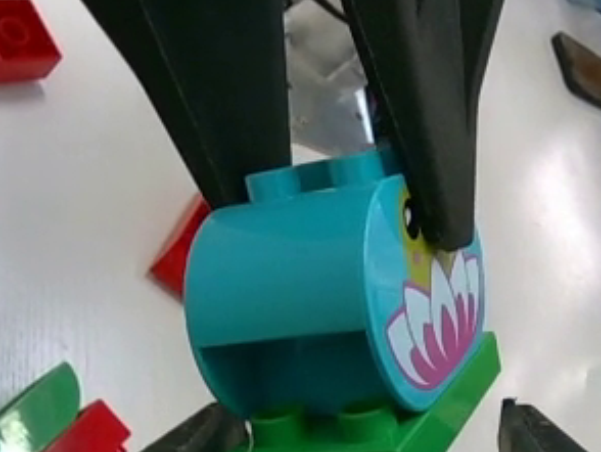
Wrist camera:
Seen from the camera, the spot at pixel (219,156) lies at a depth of 14.6cm.
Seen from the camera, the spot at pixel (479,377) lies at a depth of 15.2cm.
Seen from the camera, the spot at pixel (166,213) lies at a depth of 42.0cm.
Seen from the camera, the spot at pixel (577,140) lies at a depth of 81.2cm.
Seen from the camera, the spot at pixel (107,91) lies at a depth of 43.2cm.
